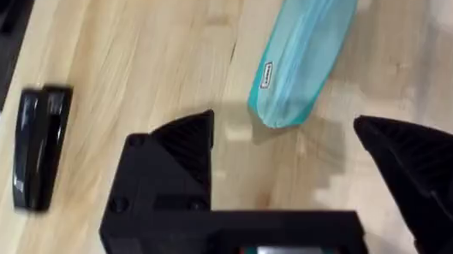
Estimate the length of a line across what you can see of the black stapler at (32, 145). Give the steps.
Actual span ≈ 5.8 cm
Opposite edges: (16, 143), (60, 150)
Span in pixels = √((60 - 16)² + (150 - 143)²) = 45 px
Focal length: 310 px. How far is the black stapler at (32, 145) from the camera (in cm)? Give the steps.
Depth = focal length · actual span / span in pixels = 310 · 5.8 / 45 = 40.0 cm
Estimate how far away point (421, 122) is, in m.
0.385
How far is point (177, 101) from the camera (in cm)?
42.9
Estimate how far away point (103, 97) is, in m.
0.444
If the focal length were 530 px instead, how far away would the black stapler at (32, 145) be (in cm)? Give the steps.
Depth = focal length · actual span / span in pixels = 530 · 5.8 / 45 = 68.3 cm
